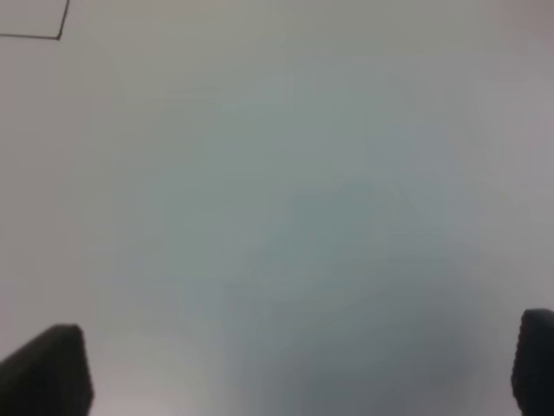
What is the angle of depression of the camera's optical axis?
about 68°
